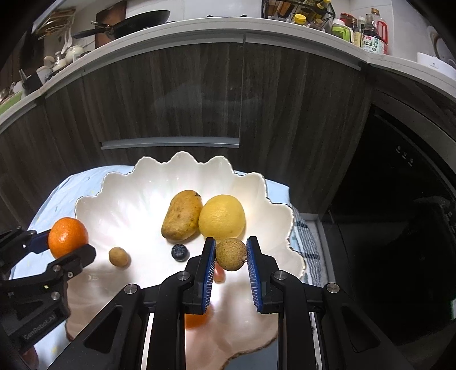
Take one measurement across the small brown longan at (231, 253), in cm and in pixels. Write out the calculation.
Actual size: about 2.2 cm
Opposite edges: (231, 237), (231, 271)
Size in the image = 271 - 237 = 34 px
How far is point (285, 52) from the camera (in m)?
0.333
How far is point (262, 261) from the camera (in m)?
0.089
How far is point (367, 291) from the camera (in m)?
0.342
